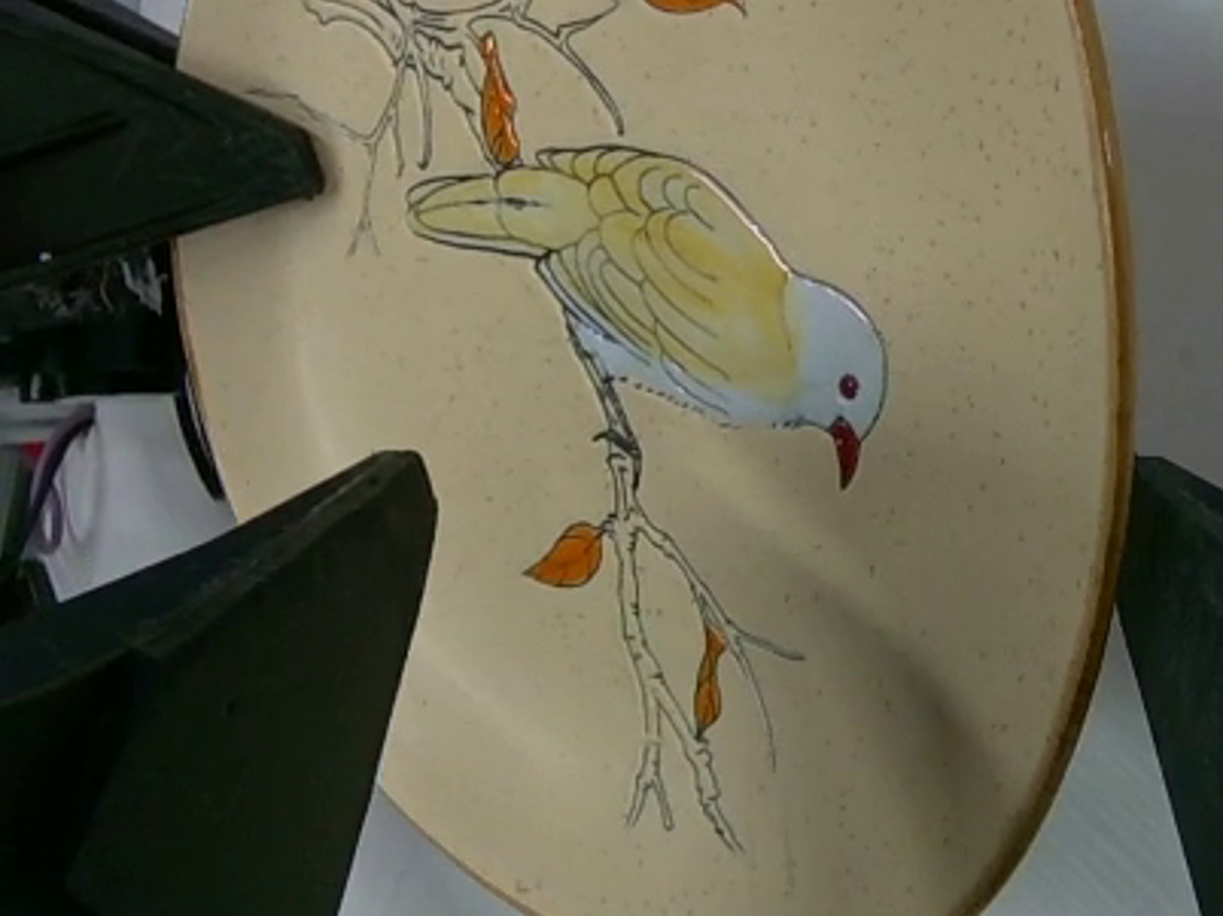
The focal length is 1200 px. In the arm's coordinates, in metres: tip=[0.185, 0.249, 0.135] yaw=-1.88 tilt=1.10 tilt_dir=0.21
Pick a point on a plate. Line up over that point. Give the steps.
Plate: pixel (682, 193)
Spot straight below the gripper: (825, 465)
Offset right in the image ≈ -0.021 m
Offset up in the image ≈ 0.037 m
Image right, in the arm's axes = (cos(yaw), sin(yaw)) = (cos(-1.88), sin(-1.88)) = (-0.304, -0.953)
Image up, in the arm's axes = (-sin(yaw), cos(yaw)) = (0.953, -0.304)
Move = offset right × image right + offset up × image up = -0.021 × (-0.304, -0.953) + 0.037 × (0.953, -0.304) = (0.042, 0.009) m
Goal = tip + move = (0.185, 0.249) + (0.042, 0.009) = (0.227, 0.258) m
Length of the move = √(0.042² + 0.009²) = 0.043 m
Lined up before the move (within 0.02 m)? 0.043 ≥ 0.02, so no
